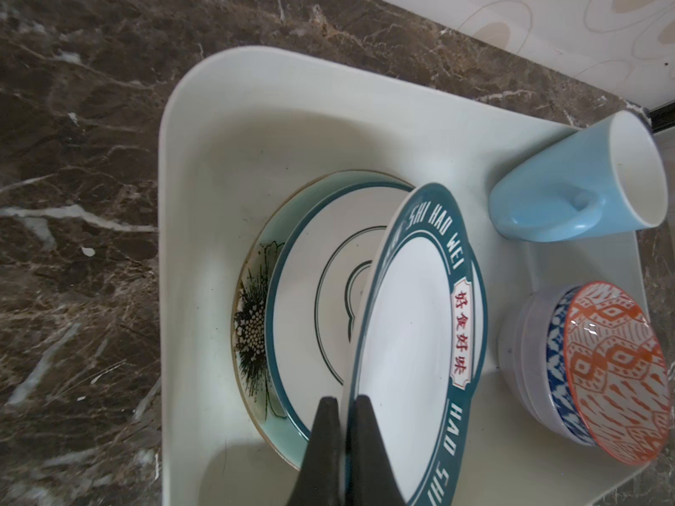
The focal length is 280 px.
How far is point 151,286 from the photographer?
17.1 centimetres

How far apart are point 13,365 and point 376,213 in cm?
21.2

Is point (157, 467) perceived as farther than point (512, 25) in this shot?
No

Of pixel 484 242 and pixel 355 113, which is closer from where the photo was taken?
pixel 355 113

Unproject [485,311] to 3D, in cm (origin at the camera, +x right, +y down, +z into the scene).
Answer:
(11.6, 4.3, 21.9)

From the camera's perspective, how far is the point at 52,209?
0.16m

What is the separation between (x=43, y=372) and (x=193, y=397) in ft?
0.24

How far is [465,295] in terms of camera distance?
8.19 inches

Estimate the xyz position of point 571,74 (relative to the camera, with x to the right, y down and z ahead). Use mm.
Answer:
(328, -234, 389)

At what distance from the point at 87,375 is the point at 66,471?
0.04 m

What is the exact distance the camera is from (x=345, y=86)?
0.15 metres

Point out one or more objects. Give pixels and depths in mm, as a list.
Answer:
- lavender bowl [515,342]: 225 mm
- lettered plate [415,333]: 171 mm
- flower plate [255,315]: 168 mm
- blue-rimmed plate [314,285]: 179 mm
- red-patterned bowl [616,372]: 237 mm

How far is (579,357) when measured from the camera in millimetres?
250

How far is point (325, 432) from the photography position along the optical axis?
76mm

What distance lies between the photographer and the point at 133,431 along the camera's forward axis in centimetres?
16.0

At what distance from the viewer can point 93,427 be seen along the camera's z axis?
15.4 centimetres

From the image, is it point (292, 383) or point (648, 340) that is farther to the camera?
point (648, 340)

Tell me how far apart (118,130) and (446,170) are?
25.1 centimetres
